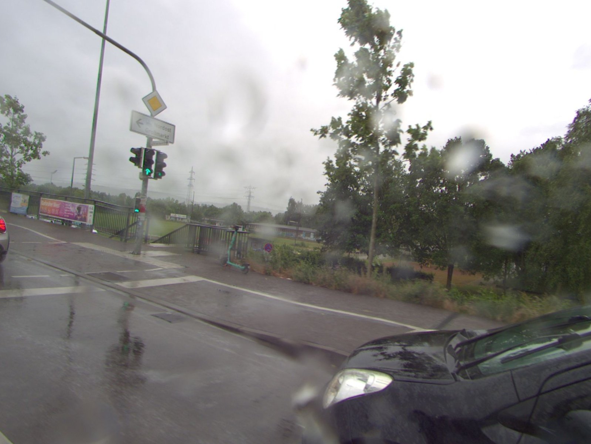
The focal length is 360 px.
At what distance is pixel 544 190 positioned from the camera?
3237 centimetres

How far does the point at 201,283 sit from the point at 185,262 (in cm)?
317

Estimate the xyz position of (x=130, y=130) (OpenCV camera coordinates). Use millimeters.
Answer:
(-4807, -2578, 10931)

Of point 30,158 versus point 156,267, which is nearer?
point 156,267

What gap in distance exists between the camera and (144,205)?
11556 millimetres

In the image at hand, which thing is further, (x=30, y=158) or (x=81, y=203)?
(x=30, y=158)

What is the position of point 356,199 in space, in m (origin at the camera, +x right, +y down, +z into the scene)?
(6.05, -2.09, 35.95)

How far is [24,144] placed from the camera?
73.6 feet

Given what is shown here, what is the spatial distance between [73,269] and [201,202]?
4662 millimetres

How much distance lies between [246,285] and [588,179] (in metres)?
28.5

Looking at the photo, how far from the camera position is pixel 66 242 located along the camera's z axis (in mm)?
12800

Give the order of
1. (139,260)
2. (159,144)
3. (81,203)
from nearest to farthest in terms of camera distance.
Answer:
(139,260) < (159,144) < (81,203)

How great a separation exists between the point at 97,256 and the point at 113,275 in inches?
117

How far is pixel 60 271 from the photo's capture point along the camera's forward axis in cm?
802

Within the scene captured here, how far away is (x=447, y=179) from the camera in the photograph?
39165mm

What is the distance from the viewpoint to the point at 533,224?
100ft

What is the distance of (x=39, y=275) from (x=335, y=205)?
30.4 m

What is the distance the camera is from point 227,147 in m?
12.4

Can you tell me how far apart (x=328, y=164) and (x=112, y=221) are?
9.44m

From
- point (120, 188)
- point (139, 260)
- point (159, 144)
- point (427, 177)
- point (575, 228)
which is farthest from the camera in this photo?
point (427, 177)

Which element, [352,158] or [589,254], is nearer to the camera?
[352,158]

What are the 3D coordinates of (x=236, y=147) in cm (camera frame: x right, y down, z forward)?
(-197, -240, 1246)

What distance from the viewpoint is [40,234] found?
13415mm
